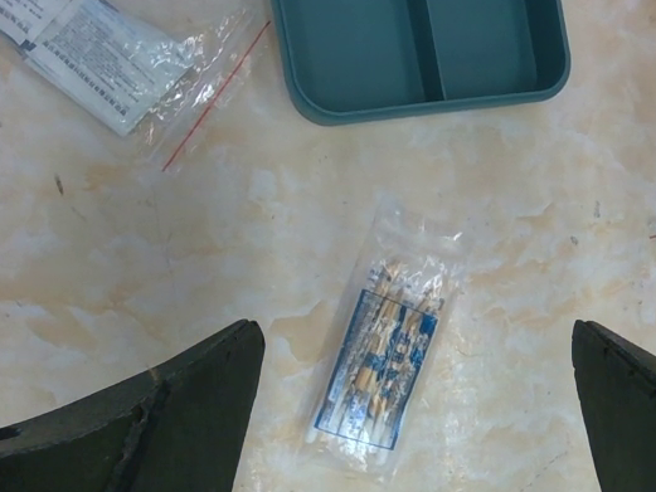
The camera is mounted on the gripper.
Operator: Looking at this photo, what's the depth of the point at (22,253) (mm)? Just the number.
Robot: 263
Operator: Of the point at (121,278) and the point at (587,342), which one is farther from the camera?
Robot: point at (121,278)
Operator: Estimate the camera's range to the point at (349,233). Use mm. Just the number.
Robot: 289
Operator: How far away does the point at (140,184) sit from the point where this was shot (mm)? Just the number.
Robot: 272
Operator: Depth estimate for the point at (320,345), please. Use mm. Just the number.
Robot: 284
